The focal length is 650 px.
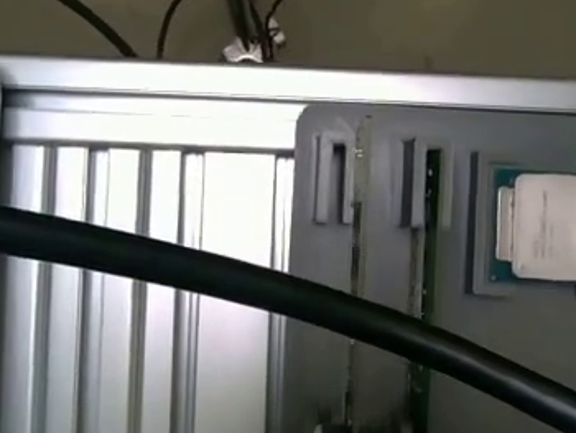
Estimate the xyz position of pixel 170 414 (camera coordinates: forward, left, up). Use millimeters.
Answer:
(275, 49, -83)

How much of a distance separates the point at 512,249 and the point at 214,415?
0.140 m

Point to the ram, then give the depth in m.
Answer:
[432,269], 0.259 m

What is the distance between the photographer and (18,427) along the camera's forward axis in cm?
27.1

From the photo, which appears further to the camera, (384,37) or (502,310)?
(384,37)

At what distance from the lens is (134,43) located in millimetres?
1130

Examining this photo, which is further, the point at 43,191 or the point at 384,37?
the point at 384,37

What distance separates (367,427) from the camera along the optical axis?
265 mm

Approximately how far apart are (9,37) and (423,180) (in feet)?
3.513

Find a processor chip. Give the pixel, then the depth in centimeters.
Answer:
[553,226], 25.4 centimeters

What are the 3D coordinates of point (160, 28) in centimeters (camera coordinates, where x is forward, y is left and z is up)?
(113.0, 22.3, 32.8)

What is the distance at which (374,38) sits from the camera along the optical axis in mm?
1138

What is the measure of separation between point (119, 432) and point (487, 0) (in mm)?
1082

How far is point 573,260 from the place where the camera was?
25.4 cm

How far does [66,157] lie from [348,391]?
152 millimetres

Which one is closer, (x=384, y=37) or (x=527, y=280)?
(x=527, y=280)

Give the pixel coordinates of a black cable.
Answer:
[270,285]

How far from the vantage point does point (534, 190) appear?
10.02 inches

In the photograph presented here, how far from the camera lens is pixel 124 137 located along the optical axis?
274mm

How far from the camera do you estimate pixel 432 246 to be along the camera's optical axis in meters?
0.254
